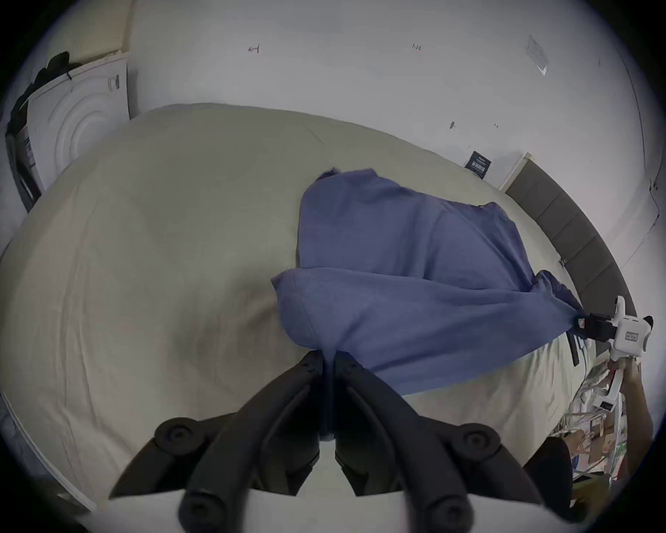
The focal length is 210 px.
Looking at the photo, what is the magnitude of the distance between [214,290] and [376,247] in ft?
0.61

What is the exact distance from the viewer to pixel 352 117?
2.555ft

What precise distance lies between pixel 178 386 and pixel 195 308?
74mm

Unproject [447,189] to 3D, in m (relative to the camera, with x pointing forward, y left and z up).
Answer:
(0.523, -0.337, 0.226)

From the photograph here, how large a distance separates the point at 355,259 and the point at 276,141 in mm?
378

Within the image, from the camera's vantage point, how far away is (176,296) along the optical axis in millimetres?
164

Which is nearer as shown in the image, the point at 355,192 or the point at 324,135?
the point at 355,192

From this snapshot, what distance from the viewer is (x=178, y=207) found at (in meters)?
0.23

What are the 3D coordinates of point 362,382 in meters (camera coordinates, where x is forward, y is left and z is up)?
(0.075, -0.012, -0.047)

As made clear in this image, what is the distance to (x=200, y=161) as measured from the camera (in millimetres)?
301

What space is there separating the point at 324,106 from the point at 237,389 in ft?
3.29

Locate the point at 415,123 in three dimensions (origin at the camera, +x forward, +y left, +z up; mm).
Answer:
(797, -402, 693)

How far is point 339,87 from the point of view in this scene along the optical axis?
665 millimetres

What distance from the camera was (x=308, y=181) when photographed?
0.33m

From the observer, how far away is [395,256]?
23.9 centimetres

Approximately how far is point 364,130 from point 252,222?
720mm

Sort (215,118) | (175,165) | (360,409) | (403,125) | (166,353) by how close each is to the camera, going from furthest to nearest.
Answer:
(403,125) → (215,118) → (175,165) → (166,353) → (360,409)

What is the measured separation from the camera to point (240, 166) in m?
0.31

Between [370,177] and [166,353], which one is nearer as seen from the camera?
[166,353]

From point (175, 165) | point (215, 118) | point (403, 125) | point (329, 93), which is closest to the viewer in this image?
point (175, 165)

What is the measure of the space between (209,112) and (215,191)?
56.7 centimetres

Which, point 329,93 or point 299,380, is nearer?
point 299,380

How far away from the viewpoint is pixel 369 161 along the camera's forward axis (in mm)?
466
